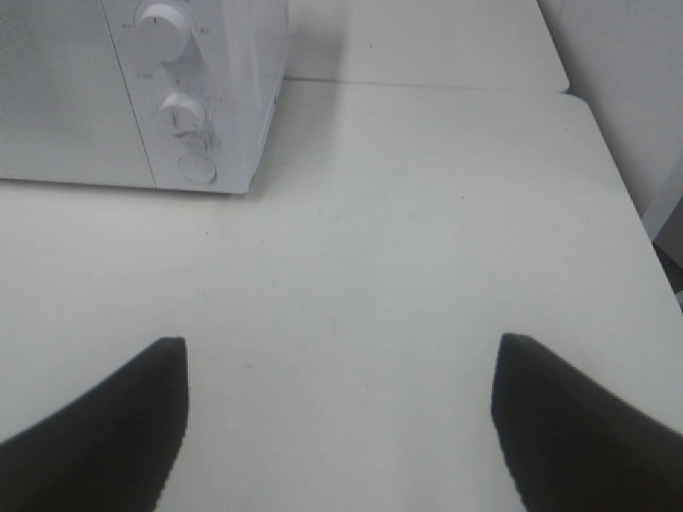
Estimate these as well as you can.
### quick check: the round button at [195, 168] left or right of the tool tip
left

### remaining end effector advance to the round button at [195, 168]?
about 409 millimetres

